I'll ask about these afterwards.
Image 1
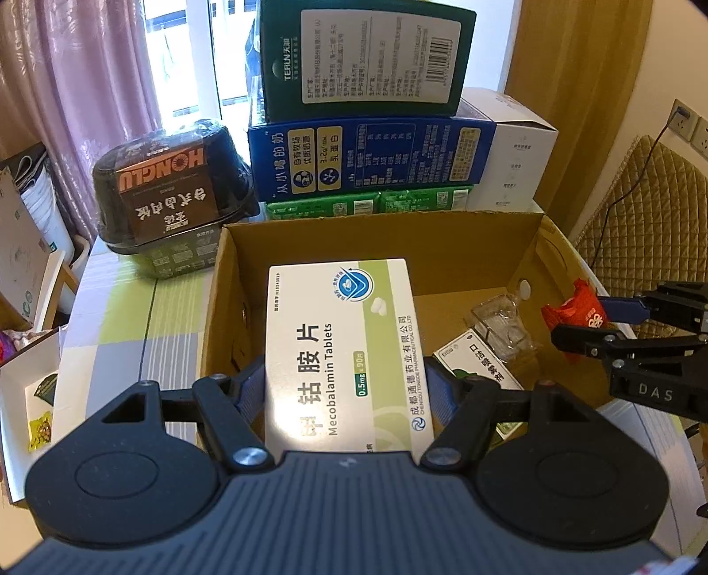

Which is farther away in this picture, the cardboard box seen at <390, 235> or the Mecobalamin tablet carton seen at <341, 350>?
In this photo, of the cardboard box seen at <390, 235> and the Mecobalamin tablet carton seen at <341, 350>, the more distant one is the cardboard box.
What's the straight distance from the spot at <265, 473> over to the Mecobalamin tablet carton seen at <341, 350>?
As the crow flies, the spot at <265, 473> to the Mecobalamin tablet carton seen at <341, 350> is 7.1 cm.
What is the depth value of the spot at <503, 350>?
The spot at <503, 350> is at a depth of 32.0 cm.
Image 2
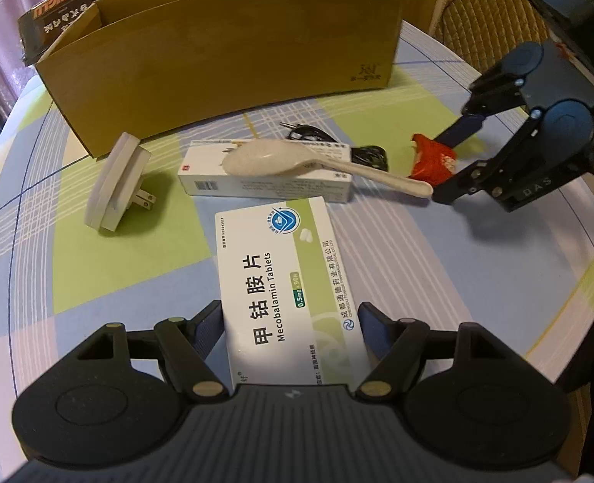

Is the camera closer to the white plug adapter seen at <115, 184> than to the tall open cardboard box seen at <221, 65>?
Yep
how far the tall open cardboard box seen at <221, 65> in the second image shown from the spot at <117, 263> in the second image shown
The spot at <117, 263> in the second image shown lies at a distance from the tall open cardboard box seen at <221, 65> in the second image shown of about 17.8 cm.
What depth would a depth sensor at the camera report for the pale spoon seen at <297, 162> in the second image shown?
The distance from the camera to the pale spoon seen at <297, 162> in the second image shown is 17.7 cm.
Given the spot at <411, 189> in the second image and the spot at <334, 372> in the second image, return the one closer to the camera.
Of the spot at <411, 189> in the second image and the spot at <334, 372> in the second image, the one in front from the camera's view is the spot at <334, 372> in the second image.
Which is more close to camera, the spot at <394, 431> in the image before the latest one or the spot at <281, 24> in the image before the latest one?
Of the two, the spot at <394, 431> in the image before the latest one and the spot at <281, 24> in the image before the latest one, the one nearest the camera is the spot at <394, 431> in the image before the latest one.
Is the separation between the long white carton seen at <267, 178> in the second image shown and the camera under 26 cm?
Yep
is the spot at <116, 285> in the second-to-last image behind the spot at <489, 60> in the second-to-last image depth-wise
Nope
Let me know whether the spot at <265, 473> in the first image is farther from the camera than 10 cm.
Nope
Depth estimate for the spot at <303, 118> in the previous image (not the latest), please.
The camera sees the spot at <303, 118> in the previous image (not the latest) at a depth of 29.2 cm.
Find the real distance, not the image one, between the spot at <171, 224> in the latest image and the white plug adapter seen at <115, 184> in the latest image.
The direct distance between the spot at <171, 224> in the latest image and the white plug adapter seen at <115, 184> in the latest image works out to 5.3 cm.
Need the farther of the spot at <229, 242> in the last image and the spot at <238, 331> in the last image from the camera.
Between the spot at <229, 242> in the last image and the spot at <238, 331> in the last image, the greater distance from the camera belongs to the spot at <229, 242> in the last image.
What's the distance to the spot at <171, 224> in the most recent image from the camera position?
Relative to the camera, the spot at <171, 224> in the most recent image sits at a depth of 19.7 cm.
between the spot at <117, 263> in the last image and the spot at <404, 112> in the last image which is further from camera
Between the spot at <117, 263> in the last image and the spot at <404, 112> in the last image, the greater distance from the camera belongs to the spot at <404, 112> in the last image.
